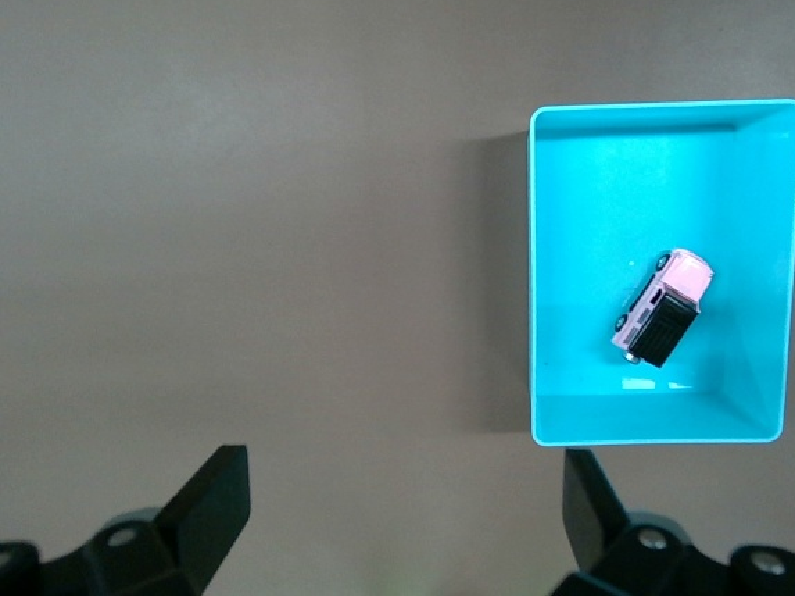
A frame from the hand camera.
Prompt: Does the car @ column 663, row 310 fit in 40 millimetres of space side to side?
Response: no

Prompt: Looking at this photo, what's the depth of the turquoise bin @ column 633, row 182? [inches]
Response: The depth is 21.7 inches.

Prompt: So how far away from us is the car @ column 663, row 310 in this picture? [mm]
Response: Roughly 508 millimetres from the viewpoint.

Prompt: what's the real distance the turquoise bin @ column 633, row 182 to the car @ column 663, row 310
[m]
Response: Straight line: 0.135 metres.

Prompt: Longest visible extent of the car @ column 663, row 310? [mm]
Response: 124 millimetres or so.

